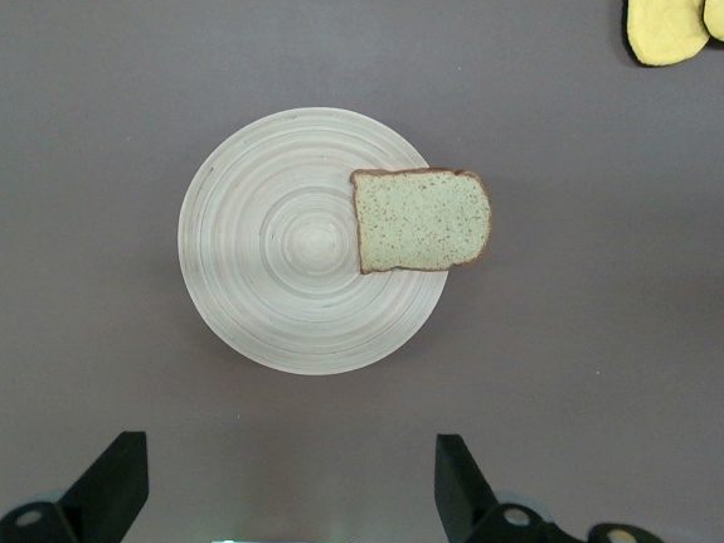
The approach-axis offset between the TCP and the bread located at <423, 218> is 0.357 m.
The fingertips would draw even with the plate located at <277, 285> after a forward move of 0.406 m.
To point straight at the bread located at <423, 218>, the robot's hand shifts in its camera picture up.
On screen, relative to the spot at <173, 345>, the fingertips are lower.
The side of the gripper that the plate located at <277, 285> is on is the left.
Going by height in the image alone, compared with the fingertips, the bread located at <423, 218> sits higher.
